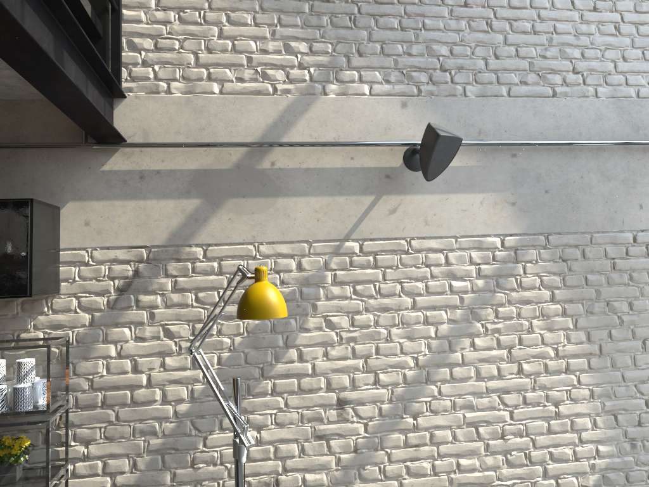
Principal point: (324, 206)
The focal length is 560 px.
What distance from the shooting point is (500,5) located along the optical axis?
3261 mm

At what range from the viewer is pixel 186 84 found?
9.66 feet

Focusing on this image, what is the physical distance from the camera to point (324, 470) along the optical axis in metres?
2.85

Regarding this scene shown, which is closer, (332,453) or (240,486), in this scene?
(240,486)

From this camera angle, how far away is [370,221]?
3012mm

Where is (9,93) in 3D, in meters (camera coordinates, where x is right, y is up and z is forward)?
(-1.52, 0.55, 2.70)

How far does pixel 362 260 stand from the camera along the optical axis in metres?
2.98

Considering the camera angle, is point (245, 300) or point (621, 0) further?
point (621, 0)

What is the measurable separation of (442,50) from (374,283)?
1.36 metres

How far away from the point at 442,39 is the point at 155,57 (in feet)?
5.18

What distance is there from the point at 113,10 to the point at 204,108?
2.18 ft

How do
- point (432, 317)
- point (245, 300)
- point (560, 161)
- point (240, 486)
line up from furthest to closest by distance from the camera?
1. point (560, 161)
2. point (432, 317)
3. point (240, 486)
4. point (245, 300)

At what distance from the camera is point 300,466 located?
2829mm

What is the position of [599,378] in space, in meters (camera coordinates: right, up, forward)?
(1.53, -0.96, 3.12)

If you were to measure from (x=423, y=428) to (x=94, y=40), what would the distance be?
2.59 m

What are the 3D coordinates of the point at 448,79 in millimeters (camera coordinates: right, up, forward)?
(699, 719, 3165)

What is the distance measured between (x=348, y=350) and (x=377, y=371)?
0.19 m

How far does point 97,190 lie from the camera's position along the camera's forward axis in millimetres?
2814

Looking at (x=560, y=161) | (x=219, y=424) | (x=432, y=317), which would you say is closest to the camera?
(x=219, y=424)

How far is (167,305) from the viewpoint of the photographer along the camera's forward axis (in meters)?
2.82

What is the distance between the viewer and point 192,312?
2826mm

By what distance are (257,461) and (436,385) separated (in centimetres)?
100
